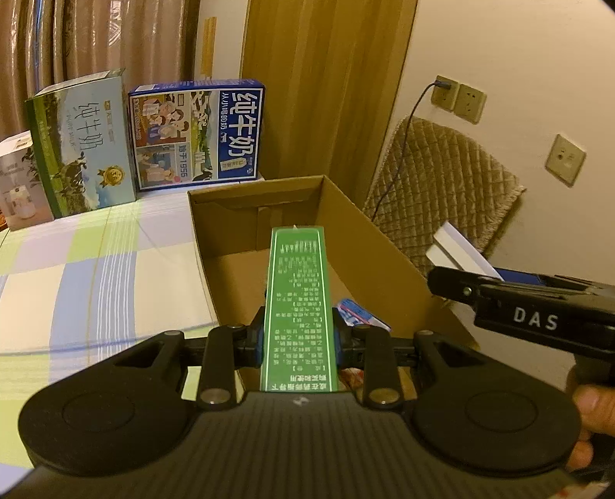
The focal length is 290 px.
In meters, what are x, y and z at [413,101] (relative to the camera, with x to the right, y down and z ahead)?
(0.325, -0.448, 0.755)

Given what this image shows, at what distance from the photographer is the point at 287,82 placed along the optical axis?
0.625m

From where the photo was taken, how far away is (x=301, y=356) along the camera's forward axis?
10.9cm

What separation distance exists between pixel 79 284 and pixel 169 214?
0.225 meters

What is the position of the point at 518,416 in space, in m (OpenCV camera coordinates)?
(0.047, 0.037, 0.043)

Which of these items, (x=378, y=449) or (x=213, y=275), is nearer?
(x=378, y=449)

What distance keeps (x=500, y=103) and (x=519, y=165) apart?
0.515ft

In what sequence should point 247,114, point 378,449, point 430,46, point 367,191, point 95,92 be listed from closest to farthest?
point 378,449
point 95,92
point 247,114
point 430,46
point 367,191

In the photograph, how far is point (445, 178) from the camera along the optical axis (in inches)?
26.26

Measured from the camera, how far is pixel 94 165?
0.427 metres

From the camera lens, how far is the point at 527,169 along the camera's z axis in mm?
509

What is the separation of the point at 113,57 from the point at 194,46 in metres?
0.395

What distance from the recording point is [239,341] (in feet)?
0.343

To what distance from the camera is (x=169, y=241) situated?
0.462 meters

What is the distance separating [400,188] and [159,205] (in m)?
0.640

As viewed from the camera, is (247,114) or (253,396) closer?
(253,396)

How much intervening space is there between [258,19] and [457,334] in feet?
2.267

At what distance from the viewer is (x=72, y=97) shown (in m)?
0.319

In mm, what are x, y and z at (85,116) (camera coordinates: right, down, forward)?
(-392, -235, 357)

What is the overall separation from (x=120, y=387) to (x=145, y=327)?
13.24 inches

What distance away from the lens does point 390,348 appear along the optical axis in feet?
0.283

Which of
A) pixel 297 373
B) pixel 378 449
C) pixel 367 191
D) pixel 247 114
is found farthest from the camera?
pixel 367 191

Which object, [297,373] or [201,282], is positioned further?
[201,282]
